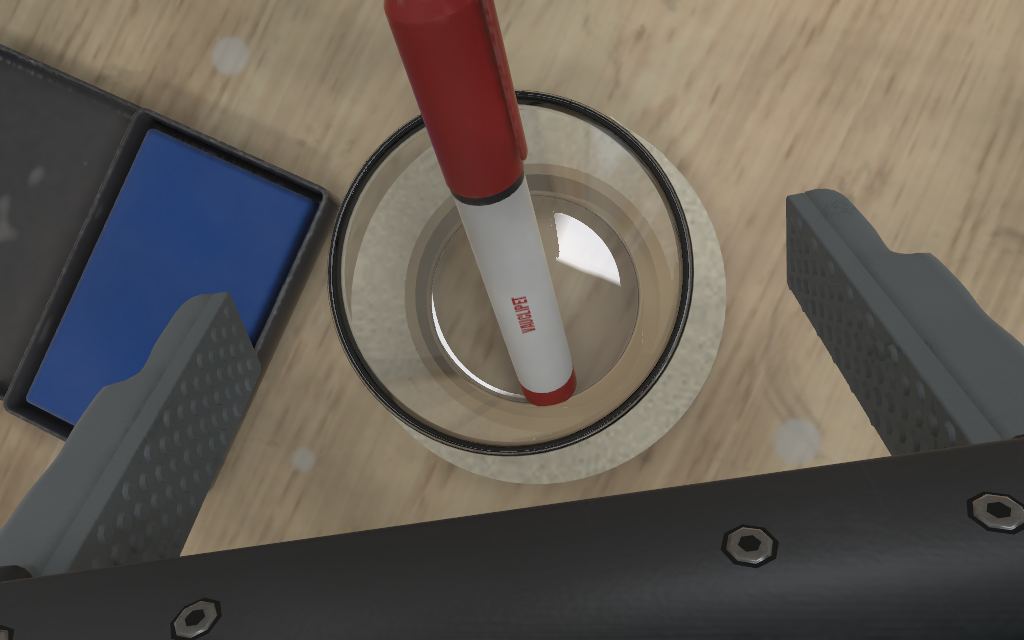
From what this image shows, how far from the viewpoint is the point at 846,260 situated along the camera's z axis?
131 mm

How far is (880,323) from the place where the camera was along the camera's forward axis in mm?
116

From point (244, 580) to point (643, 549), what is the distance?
3.8 cm

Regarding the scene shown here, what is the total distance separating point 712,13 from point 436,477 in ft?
0.58

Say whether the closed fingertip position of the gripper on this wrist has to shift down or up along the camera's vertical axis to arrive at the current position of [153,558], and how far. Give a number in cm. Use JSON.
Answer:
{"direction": "down", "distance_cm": 4.3}

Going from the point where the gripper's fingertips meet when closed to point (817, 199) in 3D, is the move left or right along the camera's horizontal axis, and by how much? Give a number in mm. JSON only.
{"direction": "right", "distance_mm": 57}

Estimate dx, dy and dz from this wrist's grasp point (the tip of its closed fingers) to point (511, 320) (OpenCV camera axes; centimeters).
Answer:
(0.1, 0.7, 4.6)

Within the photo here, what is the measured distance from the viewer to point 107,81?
0.935ft

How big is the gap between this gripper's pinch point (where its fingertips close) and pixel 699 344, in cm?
9.1

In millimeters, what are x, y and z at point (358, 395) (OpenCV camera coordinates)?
(-51, 25, 271)

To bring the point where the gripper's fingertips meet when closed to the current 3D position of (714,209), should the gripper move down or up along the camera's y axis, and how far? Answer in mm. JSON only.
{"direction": "up", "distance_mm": 29}

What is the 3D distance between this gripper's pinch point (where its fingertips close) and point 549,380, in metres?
0.07

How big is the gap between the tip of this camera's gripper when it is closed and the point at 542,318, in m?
0.05

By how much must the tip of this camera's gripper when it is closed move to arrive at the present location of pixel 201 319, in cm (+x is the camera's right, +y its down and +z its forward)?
(-5.9, 0.7, -0.9)

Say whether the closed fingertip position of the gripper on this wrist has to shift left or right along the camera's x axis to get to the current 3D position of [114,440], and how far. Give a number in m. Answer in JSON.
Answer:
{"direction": "left", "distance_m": 0.060}

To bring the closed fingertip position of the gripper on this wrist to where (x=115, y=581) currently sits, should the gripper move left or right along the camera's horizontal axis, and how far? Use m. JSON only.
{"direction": "left", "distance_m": 0.039}

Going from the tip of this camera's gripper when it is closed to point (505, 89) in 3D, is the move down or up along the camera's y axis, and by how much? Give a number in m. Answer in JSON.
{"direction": "up", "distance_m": 0.038}

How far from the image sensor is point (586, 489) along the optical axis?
26.2 cm

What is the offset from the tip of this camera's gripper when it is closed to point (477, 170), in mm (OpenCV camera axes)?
(-6, -24, 3)

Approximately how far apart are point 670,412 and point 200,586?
175mm
